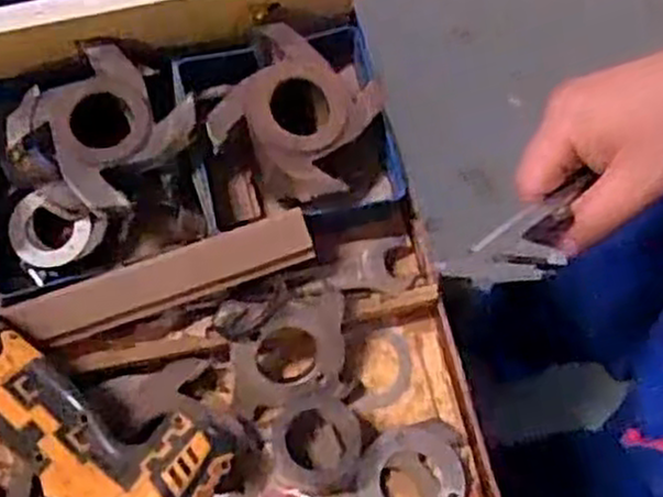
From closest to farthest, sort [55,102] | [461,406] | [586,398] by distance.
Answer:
1. [55,102]
2. [461,406]
3. [586,398]

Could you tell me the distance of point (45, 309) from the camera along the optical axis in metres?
0.521

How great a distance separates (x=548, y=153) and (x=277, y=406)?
0.774 ft

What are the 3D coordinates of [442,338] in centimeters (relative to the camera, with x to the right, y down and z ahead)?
(7.7, 6.2, 58.5)

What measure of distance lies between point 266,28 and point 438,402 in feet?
0.908

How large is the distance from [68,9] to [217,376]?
10.11 inches

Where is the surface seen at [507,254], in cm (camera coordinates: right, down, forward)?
(8.8, 0.3, 42.5)

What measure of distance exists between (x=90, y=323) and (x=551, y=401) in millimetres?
788

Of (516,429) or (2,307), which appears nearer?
(2,307)

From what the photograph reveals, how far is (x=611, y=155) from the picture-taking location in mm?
442

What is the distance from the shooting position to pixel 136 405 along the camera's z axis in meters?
0.535

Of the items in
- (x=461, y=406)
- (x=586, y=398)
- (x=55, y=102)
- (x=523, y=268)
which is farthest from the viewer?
(x=586, y=398)

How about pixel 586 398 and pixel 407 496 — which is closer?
pixel 407 496

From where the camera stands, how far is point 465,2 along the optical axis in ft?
4.952

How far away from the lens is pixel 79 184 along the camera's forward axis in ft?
1.674

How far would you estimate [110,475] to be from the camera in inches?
18.60

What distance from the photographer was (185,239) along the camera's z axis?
22.29 inches

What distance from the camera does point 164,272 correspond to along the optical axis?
530 millimetres

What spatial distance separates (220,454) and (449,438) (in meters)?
0.162

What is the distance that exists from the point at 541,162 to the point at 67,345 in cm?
31.4

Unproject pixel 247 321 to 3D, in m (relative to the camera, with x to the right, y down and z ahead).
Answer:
(-0.053, 0.046, 0.528)

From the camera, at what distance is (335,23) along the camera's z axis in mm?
579
